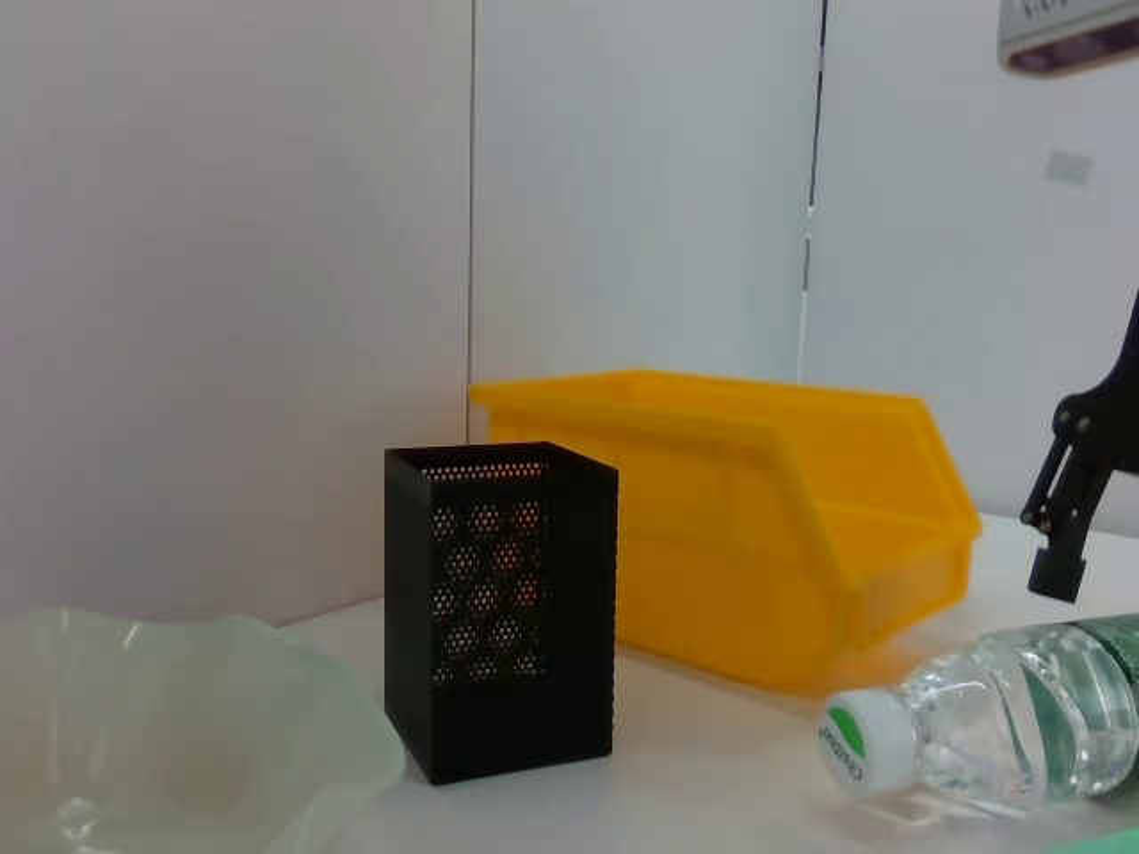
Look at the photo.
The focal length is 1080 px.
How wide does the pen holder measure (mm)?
My estimate is 90 millimetres.
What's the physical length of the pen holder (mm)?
Roughly 127 millimetres at its longest.
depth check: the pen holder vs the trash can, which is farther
My answer is the trash can.
